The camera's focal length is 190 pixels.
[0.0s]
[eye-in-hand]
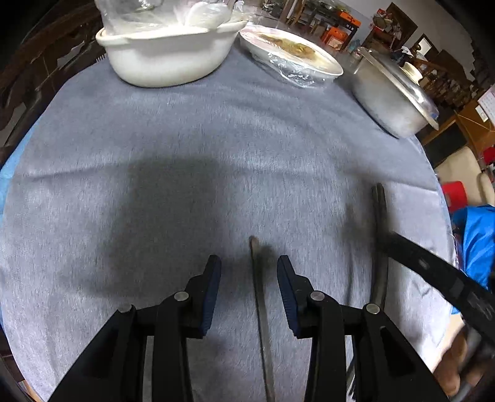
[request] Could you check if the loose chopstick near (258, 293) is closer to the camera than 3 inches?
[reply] No.
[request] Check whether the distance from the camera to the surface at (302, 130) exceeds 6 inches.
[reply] Yes.
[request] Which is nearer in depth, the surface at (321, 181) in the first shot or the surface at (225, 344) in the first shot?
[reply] The surface at (225, 344) in the first shot.
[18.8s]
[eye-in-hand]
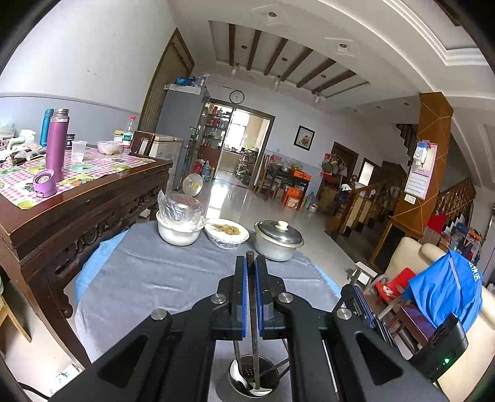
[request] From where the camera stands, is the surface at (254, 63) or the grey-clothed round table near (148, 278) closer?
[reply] The grey-clothed round table near (148, 278).
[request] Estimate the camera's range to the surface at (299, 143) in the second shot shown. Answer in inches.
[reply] Roughly 185.6 inches.
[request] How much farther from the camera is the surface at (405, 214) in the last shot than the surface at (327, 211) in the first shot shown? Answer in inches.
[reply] 59.9 inches.
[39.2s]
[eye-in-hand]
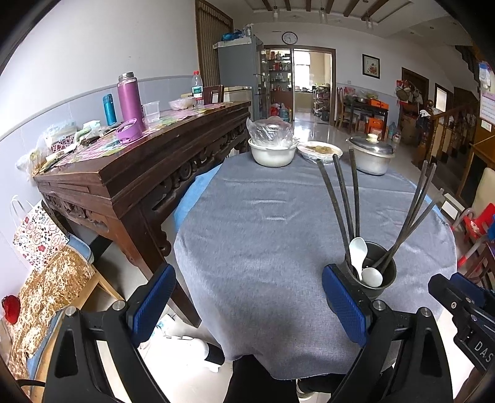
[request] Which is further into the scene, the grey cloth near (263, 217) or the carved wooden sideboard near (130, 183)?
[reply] The grey cloth.
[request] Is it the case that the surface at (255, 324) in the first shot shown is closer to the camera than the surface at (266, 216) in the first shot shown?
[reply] Yes.
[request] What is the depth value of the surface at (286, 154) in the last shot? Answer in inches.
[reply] Roughly 24.5 inches.
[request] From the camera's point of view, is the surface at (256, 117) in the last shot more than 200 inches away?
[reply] No.
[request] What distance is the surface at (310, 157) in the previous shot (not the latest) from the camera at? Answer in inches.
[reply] Roughly 191.1 inches.
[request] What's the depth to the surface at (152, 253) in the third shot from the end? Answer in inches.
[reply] Roughly 4.7 inches.
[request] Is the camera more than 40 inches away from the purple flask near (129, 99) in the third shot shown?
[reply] No.
